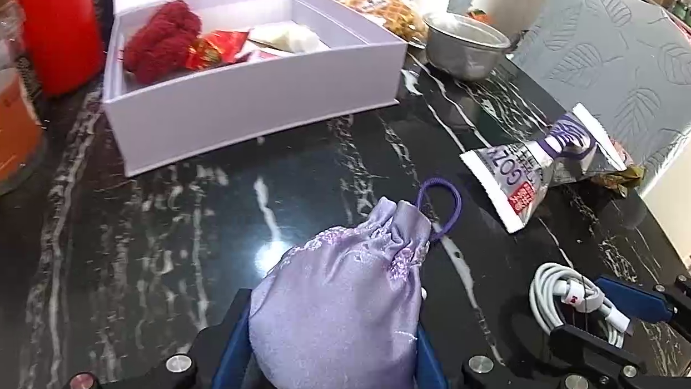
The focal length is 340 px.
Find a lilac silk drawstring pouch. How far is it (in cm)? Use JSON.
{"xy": [334, 313], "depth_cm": 9.4}
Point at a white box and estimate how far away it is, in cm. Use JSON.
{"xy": [187, 114], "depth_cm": 19.6}
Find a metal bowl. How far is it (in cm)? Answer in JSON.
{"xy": [465, 47], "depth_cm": 28.3}
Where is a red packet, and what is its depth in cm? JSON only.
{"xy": [220, 47], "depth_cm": 27.1}
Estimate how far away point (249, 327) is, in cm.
10.0
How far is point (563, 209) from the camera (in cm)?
21.5
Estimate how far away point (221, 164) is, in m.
0.215
